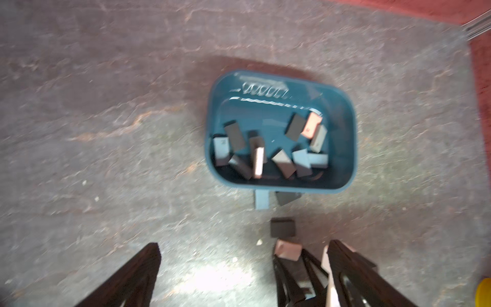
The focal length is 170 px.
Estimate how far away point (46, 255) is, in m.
0.24
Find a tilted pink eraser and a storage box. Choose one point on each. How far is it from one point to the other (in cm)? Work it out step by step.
Tilted pink eraser: at (288, 250), depth ≈ 30.0 cm
Storage box: at (350, 138), depth ≈ 29.3 cm
Gap in the image plane ≈ 20.9 cm
Depth gap = 30.0 − 29.3 = 0.7 cm
Total distance = √(gap in the image plane² + depth gap²) = √(20.9² + 0.7²) = 20.9 cm
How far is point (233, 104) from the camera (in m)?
0.31
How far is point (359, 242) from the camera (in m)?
0.34
